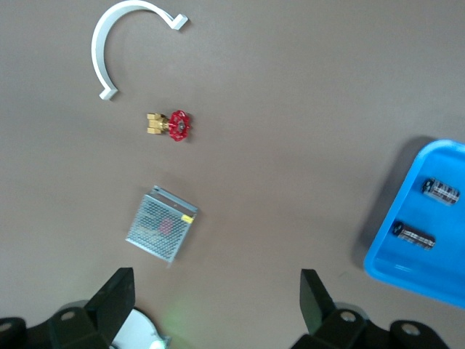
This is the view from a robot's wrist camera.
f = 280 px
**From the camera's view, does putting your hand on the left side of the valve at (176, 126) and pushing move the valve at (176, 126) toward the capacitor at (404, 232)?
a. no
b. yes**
b

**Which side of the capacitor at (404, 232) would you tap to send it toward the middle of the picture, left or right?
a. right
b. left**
a

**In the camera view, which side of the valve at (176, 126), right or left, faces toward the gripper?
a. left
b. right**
b

